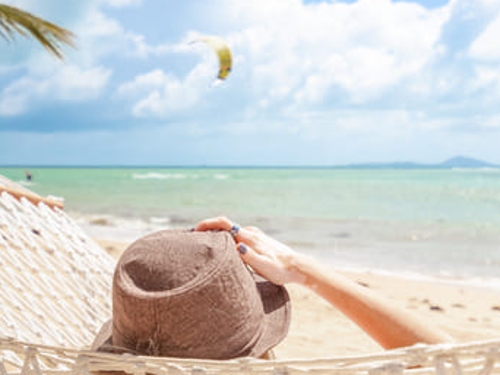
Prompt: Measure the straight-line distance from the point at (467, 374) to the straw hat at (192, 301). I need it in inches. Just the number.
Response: 14.8

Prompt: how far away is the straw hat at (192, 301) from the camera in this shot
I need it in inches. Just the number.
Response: 35.7

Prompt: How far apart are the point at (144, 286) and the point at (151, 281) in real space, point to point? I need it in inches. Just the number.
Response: 0.6

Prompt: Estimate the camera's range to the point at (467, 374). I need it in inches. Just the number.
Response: 32.4

